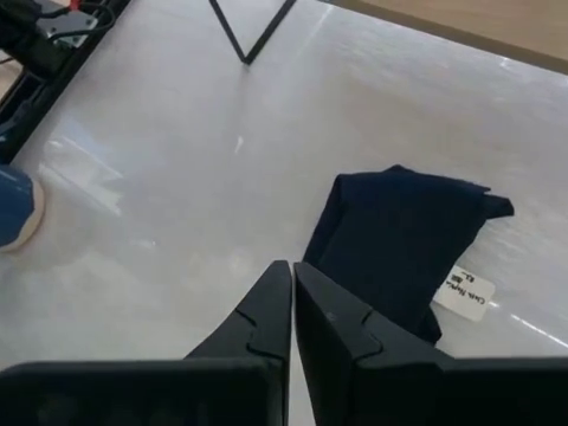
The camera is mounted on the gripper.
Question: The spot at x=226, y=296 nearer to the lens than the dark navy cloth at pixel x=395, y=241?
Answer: No

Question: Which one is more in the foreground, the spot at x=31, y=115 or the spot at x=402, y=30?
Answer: I'd say the spot at x=402, y=30.

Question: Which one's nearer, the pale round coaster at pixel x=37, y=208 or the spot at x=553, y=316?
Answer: The spot at x=553, y=316 is in front.

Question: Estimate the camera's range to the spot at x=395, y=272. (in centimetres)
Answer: I'd say 31.1 cm.

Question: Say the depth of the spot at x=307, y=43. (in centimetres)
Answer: 44.7 cm.

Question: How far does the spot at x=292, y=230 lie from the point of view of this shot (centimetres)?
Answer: 38.2 cm from the camera.

